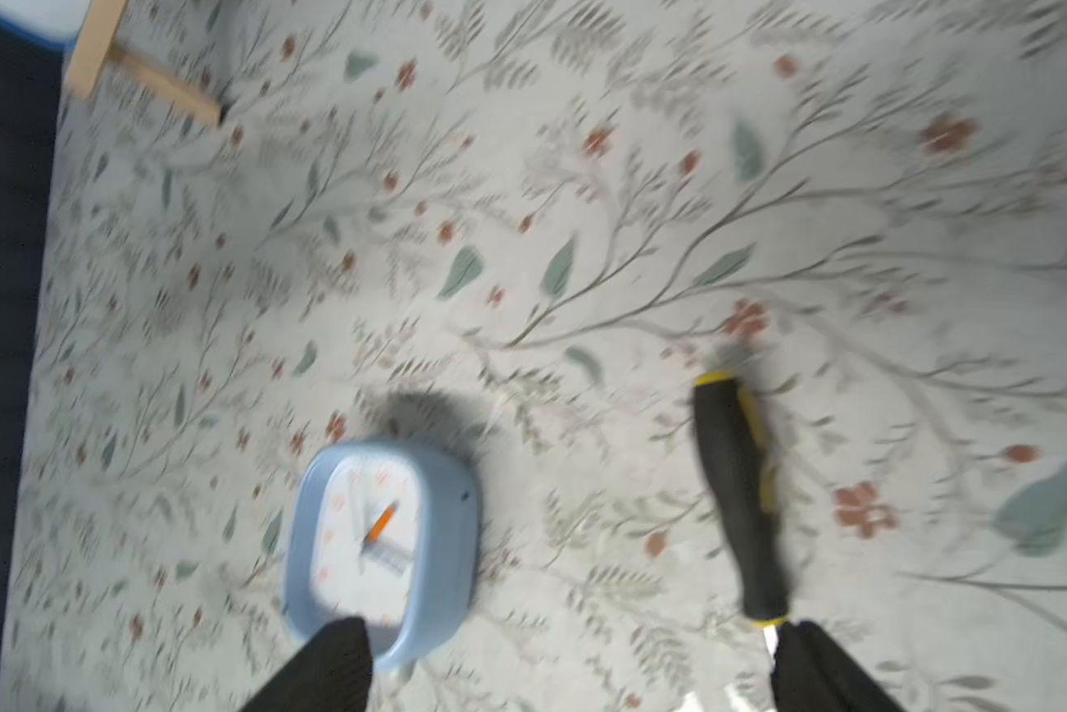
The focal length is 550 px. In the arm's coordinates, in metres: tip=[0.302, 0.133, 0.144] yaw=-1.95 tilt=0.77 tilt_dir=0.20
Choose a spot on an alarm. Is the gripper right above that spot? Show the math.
Alarm: at (380, 536)
Going straight down, the gripper lands at: (733, 538)
Offset right in the picture ~ -0.180 m
Offset up in the picture ~ -0.016 m
Picture right, in the arm's axes = (cos(yaw), sin(yaw)) = (cos(-1.95), sin(-1.95)) = (-0.370, -0.929)
Picture up, in the arm's axes = (-sin(yaw), cos(yaw)) = (0.929, -0.370)
Move = offset right * picture right + offset up * picture up = -0.180 * (-0.370, -0.929) + (-0.016) * (0.929, -0.370) = (0.052, 0.173) m
Goal = tip + move = (0.302, 0.133) + (0.052, 0.173) = (0.354, 0.306) m
Distance to move = sqrt(0.052**2 + 0.173**2) = 0.181 m
Lined up (within 0.02 m)? 0.181 >= 0.02, so no
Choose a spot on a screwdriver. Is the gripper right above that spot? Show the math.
Screwdriver: at (741, 503)
Going straight down, the gripper lands at: (733, 538)
Offset right in the picture ~ 0.003 m
Offset up in the picture ~ 0.012 m
Picture right, in the arm's axes = (cos(yaw), sin(yaw)) = (cos(-1.95), sin(-1.95)) = (-0.370, -0.929)
Picture up, in the arm's axes = (-sin(yaw), cos(yaw)) = (0.929, -0.370)
Move = offset right * picture right + offset up * picture up = 0.003 * (-0.370, -0.929) + 0.012 * (0.929, -0.370) = (0.010, -0.007) m
Goal = tip + move = (0.302, 0.133) + (0.010, -0.007) = (0.312, 0.126) m
Distance to move = sqrt(0.010**2 + (-0.007)**2) = 0.012 m
Lined up (within 0.02 m)? 0.012 < 0.02, so yes
